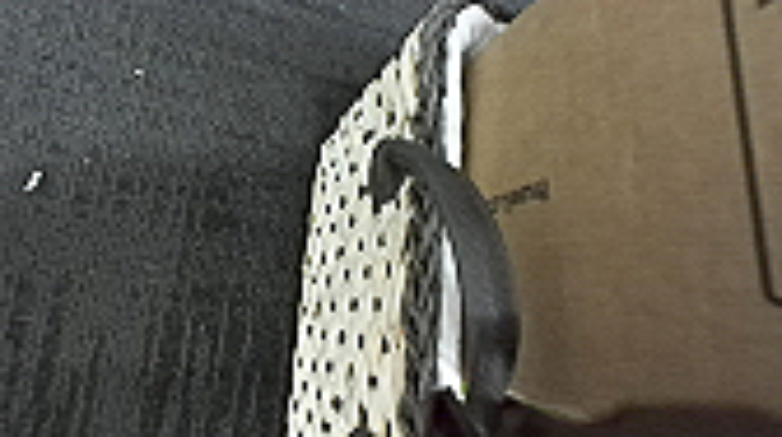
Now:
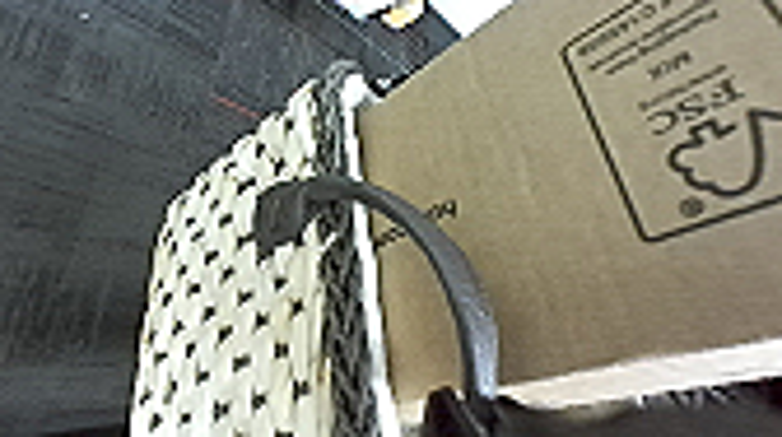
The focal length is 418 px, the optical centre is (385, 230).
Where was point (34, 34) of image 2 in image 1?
[194, 31]
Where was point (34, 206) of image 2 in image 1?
[207, 204]
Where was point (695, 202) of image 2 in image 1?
out of view
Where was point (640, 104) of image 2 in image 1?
out of view
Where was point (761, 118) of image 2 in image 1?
out of view
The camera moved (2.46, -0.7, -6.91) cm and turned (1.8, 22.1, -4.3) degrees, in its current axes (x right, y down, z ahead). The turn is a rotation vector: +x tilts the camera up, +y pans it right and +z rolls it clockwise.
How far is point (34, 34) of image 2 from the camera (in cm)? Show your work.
Match in image 1: (194, 31)
Lens distortion: small
Corrected for the turn = (194, 31) rotated by (-1.8, -22.1, 4.3) degrees = (-28, -36)
Parallax in y = -36 - 34 = -70 px
Pixels from centre = -36 - 230 = -266 px
Depth = (focal length × move down - pixels from centre × move ahead) / parallax = (418 × (-0.7) - (-266) × (-6.91)) / (-70) = (-292.6 - 1838.06) / (-70) = -2130.66 / (-70) = 30.4 cm
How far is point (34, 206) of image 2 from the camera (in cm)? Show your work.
Match in image 1: (207, 204)
Lens distortion: small
Corrected for the turn = (207, 204) rotated by (-1.8, -22.1, 4.3) degrees = (-31, 187)
Parallax in x = -31 - 34 = -65 px
Pixels from centre = -31 - 385 = -416 px
Depth = (focal length × move right - pixels from centre × move ahead) / parallax = (418 × 2.46 - (-416) × (-6.91)) / (-65) = (1028.28 - 2874.56) / (-65) = -1846.28 / (-65) = 28.4 cm
